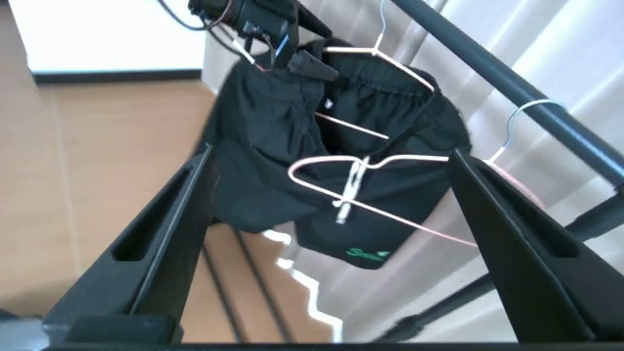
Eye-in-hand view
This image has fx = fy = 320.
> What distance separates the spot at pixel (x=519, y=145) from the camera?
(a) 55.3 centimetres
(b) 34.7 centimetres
(a)
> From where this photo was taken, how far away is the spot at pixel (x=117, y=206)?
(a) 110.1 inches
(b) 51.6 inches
(b)
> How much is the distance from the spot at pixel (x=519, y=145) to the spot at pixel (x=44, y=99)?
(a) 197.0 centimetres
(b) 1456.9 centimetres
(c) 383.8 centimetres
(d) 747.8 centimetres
(a)
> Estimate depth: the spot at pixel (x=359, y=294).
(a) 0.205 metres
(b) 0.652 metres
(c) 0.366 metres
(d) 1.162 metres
(d)
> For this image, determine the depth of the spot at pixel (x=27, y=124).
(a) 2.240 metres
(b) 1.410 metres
(b)
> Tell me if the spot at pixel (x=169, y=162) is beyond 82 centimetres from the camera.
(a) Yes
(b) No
(a)
